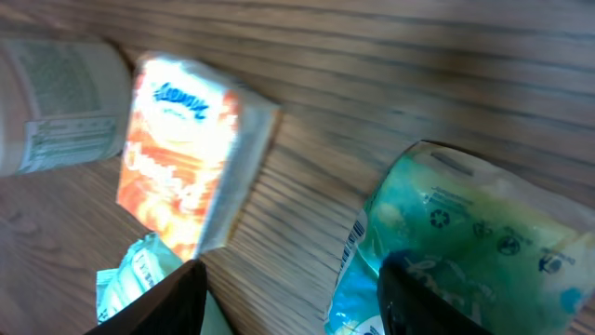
Right now, the bottle at (x=65, y=74) is 124 mm from the gripper tips.
With respect to the gripper tips, the lateral displacement of the orange Kleenex packet at (x=203, y=120) is 32 mm left.
From the fingertips, the distance to the teal packet at (x=488, y=237) comes to 56 mm.
In the camera picture, the jaws need to travel toward the orange Kleenex packet at (x=203, y=120) by going up.
